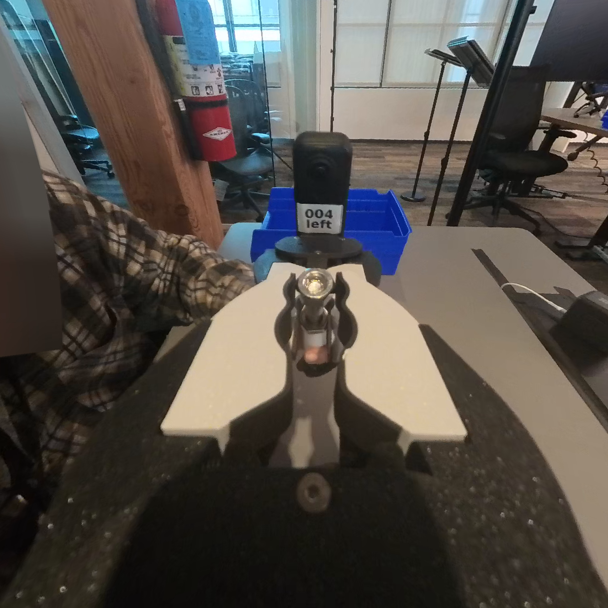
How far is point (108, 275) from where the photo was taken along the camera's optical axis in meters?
0.380

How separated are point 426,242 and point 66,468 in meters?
0.715

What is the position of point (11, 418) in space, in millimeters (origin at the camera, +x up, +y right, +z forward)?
(-103, -264, 277)

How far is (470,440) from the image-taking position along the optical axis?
61mm

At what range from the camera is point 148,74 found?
1.904 ft

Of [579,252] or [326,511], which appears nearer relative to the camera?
[326,511]

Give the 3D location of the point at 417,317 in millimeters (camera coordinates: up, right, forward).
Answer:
(-21, 194, 476)

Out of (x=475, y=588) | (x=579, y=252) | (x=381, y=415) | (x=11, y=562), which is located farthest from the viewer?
(x=579, y=252)

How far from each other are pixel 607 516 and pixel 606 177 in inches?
193.29

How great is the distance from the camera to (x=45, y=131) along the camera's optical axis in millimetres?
2141

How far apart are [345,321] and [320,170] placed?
156 millimetres

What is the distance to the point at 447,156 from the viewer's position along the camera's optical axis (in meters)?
1.787

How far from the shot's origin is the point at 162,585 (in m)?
0.042

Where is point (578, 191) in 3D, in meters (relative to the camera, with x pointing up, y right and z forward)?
(1.224, 2.977, 2.916)

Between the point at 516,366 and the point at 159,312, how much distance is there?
0.531 meters

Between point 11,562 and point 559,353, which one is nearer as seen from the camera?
point 11,562

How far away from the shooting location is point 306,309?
13.9 centimetres

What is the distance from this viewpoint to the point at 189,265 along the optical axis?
1.409 ft

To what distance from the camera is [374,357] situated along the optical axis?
0.266ft

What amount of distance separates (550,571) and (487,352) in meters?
0.445

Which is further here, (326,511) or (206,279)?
(206,279)

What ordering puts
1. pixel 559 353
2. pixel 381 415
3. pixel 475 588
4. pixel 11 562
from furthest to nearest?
pixel 559 353, pixel 11 562, pixel 381 415, pixel 475 588

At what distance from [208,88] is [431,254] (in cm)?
61.2
